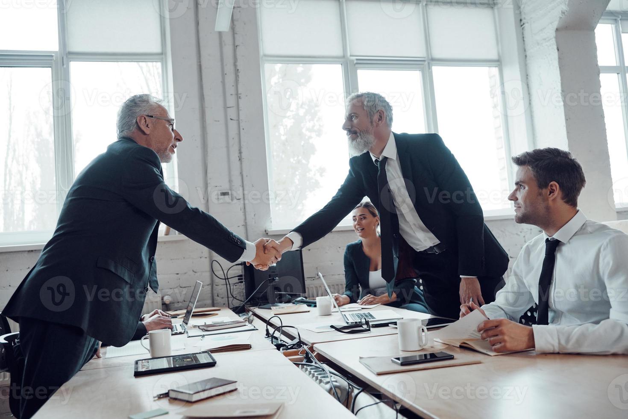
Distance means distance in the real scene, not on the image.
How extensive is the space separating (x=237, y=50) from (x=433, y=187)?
267cm

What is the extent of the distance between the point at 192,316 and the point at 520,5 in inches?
175

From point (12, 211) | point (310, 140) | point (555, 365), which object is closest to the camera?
point (555, 365)

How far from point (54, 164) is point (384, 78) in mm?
3132

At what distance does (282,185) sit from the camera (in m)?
4.61

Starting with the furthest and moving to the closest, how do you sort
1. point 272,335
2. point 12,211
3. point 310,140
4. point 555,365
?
1. point 310,140
2. point 12,211
3. point 272,335
4. point 555,365

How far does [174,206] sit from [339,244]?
2664mm

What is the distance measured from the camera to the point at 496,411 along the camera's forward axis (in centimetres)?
92

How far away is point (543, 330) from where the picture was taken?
134 cm

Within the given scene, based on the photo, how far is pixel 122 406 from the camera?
1.10 meters

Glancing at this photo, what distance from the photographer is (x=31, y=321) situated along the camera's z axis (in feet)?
5.26

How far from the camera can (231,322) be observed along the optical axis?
2443 mm

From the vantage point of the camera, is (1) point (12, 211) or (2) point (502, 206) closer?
(1) point (12, 211)

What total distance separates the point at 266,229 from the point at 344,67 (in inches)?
71.7

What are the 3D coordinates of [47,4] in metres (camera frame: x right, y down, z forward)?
(-2.24, -1.72, 4.26)

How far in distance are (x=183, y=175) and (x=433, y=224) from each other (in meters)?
2.51

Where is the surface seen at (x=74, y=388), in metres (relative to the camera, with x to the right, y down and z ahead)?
(-0.61, 0.46, 1.30)

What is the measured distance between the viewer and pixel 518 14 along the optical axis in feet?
16.9

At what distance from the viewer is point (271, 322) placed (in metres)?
2.50

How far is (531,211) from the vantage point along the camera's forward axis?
69.5 inches

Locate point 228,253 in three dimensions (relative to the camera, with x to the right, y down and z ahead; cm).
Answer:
(-38, 19, 222)

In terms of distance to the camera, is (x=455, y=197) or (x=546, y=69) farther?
(x=546, y=69)
